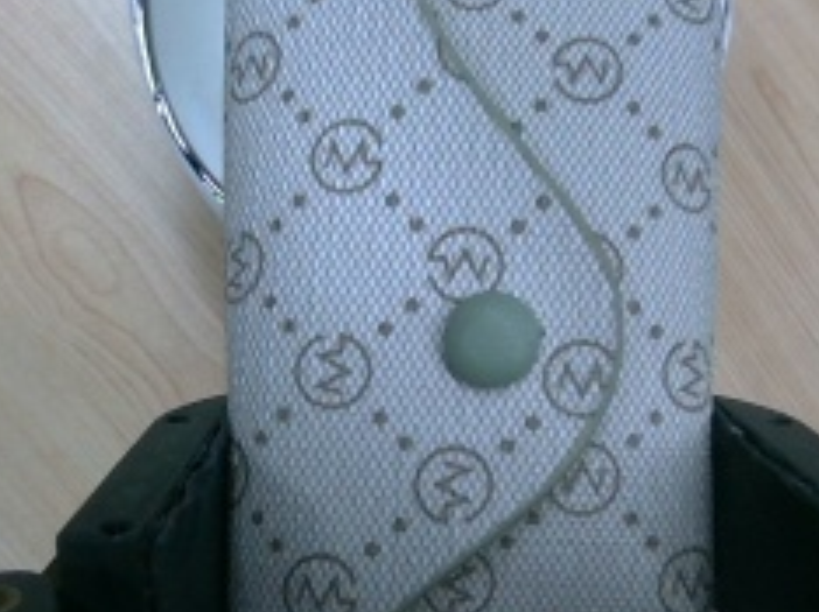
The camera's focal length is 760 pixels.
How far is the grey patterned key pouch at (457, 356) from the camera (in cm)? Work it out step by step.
True span: about 5.4 cm
Edge pixels: (232, 356), (708, 356)
Span in pixels = 708 - 232 = 476 px
Depth = focal length * true span / span in pixels = 760 * 5.4 / 476 = 8.6 cm
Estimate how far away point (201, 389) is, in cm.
24.1
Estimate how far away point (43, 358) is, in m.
0.234
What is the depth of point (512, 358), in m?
0.082
